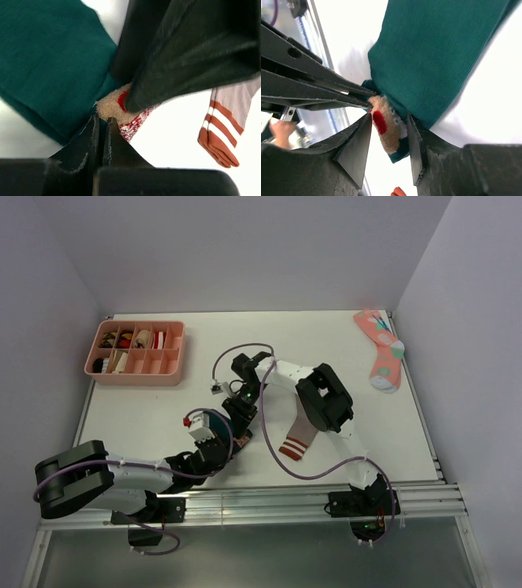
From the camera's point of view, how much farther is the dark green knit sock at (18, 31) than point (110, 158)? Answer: about 4.7 centimeters
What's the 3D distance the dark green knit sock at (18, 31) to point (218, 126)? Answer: about 22.9 centimeters
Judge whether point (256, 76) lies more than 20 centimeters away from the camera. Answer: no
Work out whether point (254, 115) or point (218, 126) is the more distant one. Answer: point (254, 115)
